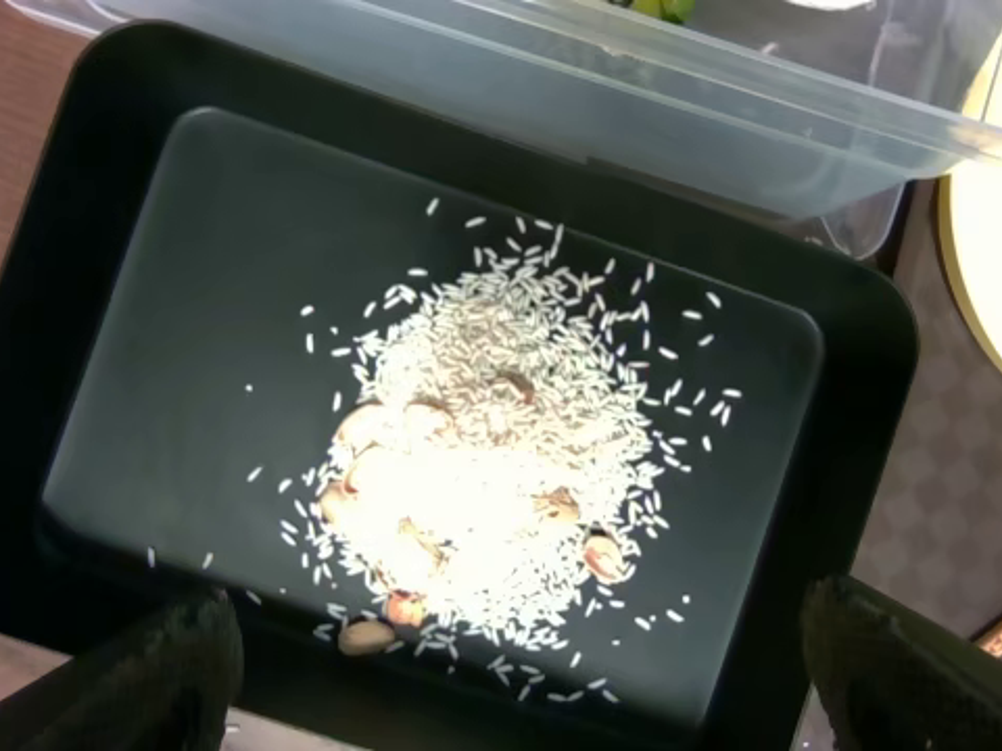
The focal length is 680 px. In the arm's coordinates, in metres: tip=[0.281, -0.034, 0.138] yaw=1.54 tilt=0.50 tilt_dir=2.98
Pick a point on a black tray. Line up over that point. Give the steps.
Black tray: at (241, 180)
Spot straight below the gripper: (486, 489)
Gap right in the picture ≈ -0.087 m
Gap up in the picture ≈ 0.106 m
Picture right, in the arm's axes = (cos(yaw), sin(yaw)) = (cos(1.54), sin(1.54)) = (0.031, 1.000)
Picture up, in the arm's axes = (-sin(yaw), cos(yaw)) = (-1.000, 0.031)
Move = gap right × picture right + gap up × picture up = -0.087 × (0.031, 1.000) + 0.106 × (-1.000, 0.031) = (-0.109, -0.084) m
Target = tip + move = (0.281, -0.034) + (-0.109, -0.084) = (0.172, -0.118) m
Length of the move = √((-0.109)² + (-0.084)²) = 0.138 m
Lined up to begin with (within 0.02 m)? 0.138 ≥ 0.02, so no
